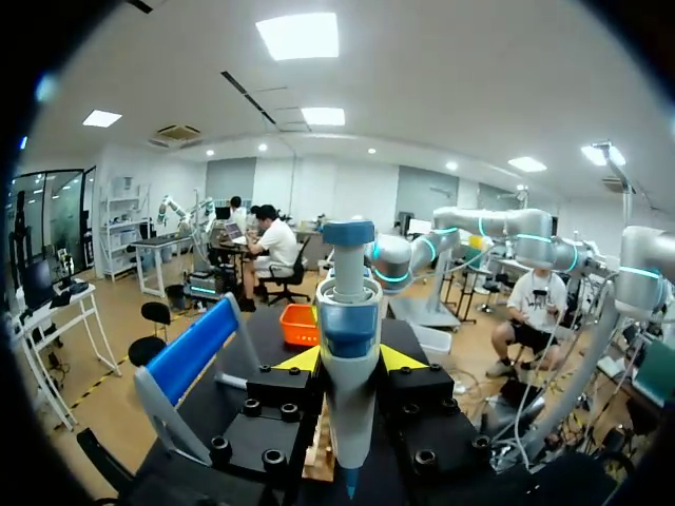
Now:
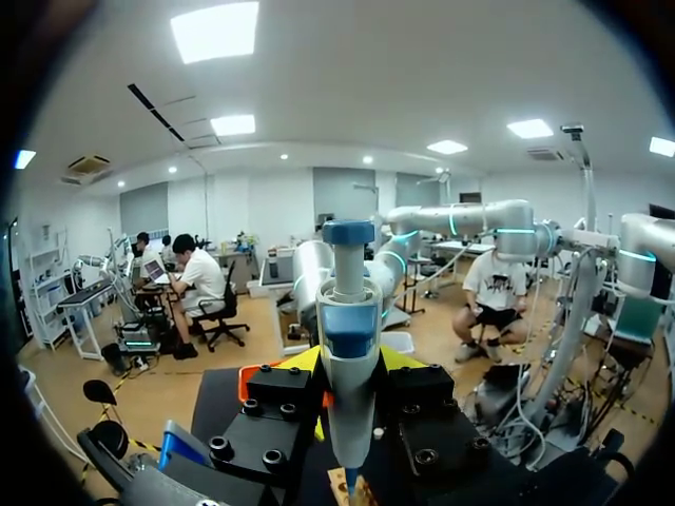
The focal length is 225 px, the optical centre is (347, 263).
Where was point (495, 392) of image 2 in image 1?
[504, 407]
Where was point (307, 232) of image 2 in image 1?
[385, 225]
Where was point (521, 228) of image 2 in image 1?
[537, 235]
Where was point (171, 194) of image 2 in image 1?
[259, 169]
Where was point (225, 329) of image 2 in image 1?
[287, 295]
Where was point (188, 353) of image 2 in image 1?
[247, 307]
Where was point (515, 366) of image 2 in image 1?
[529, 386]
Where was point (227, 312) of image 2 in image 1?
[293, 279]
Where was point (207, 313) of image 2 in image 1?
[274, 276]
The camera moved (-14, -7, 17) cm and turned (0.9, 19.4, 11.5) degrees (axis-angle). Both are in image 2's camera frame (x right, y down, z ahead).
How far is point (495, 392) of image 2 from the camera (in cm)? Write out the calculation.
Same point in image 1: (504, 407)
Lens distortion: too large to triangulate
Depth by eye ≈ 89.8 cm
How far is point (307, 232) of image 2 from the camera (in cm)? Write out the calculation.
Same point in image 1: (385, 225)
Lens distortion: small
Corrected for the turn = (385, 225) rotated by (-0.9, -19.4, -11.5) degrees = (301, 229)
Disparity in x = 301 - 307 = -6 px, too small to triangulate
Depth by eye ≈ 540.7 cm
